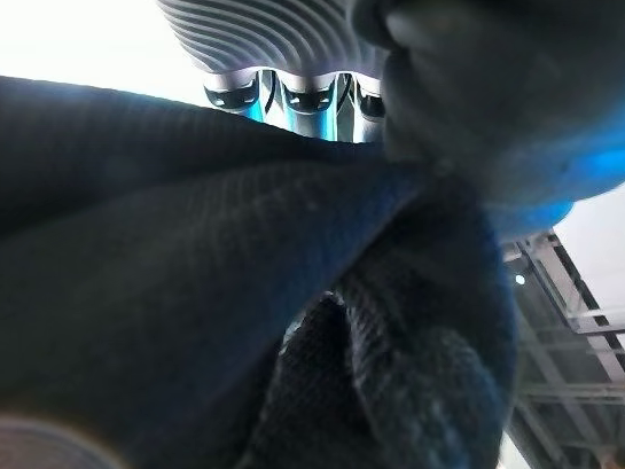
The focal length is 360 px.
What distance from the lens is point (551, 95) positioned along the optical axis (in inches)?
2.65

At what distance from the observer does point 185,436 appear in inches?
2.36

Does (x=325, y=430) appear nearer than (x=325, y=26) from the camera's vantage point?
Yes

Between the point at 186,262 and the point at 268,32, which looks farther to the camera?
the point at 268,32

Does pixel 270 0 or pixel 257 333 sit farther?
pixel 270 0

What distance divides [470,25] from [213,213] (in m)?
0.059

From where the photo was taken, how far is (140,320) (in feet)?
0.202

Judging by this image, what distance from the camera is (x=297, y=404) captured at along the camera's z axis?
6.9 centimetres

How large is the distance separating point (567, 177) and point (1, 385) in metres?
0.116

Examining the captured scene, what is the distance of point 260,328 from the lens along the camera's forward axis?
6.6cm

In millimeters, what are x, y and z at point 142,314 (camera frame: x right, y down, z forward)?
(-29, 14, 62)

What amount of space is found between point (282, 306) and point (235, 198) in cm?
2.6

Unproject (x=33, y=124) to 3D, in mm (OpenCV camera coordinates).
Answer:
(-59, -23, 83)

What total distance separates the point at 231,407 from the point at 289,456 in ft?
0.045

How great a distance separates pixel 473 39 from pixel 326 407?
0.074 m

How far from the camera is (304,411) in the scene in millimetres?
68

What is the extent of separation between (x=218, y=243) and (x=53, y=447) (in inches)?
1.57

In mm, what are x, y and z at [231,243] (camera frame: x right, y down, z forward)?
(-16, 2, 70)

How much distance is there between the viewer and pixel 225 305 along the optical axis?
64mm

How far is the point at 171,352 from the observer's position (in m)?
0.060

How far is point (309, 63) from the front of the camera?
118 millimetres
